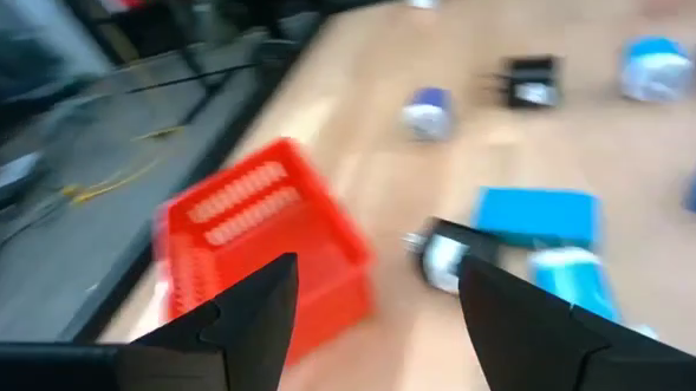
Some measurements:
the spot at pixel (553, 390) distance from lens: 0.2 ft.
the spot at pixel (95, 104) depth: 13.1 ft.
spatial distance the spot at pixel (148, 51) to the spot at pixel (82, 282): 9.8 ft.
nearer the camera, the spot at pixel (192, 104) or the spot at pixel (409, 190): The spot at pixel (409, 190).
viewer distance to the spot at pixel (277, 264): 0.3 ft.
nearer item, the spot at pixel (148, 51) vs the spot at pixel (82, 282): The spot at pixel (82, 282).
